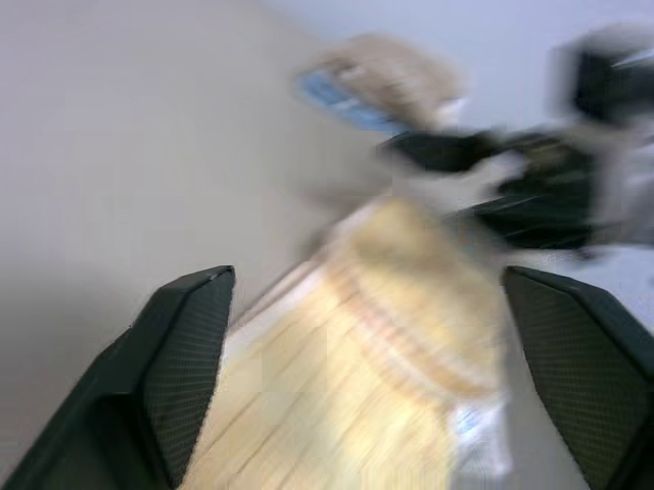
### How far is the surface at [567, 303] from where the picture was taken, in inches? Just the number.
3.0

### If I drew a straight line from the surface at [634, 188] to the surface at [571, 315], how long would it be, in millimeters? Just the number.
187

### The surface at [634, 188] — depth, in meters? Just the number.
0.212

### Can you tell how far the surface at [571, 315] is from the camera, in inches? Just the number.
2.9

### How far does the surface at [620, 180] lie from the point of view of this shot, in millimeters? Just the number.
205

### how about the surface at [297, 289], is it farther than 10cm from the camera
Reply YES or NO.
YES

